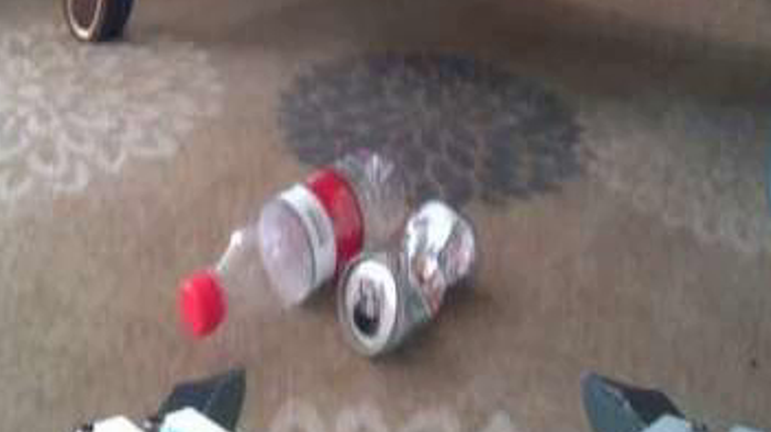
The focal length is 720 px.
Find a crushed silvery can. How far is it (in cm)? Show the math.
Pixel: (392, 294)
Endpoints: (342, 330), (471, 227)
Span in pixels = √((471 - 342)² + (330 - 227)²) = 165 px
Real span ≈ 11.7 cm
Distance from the camera = focal length · real span / span in pixels = 720 · 11.7 / 165 = 51.1 cm
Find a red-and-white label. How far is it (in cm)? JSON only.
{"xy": [321, 202], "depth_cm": 54.6}
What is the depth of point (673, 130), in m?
0.847
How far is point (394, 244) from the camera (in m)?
0.580
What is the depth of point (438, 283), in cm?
54.1
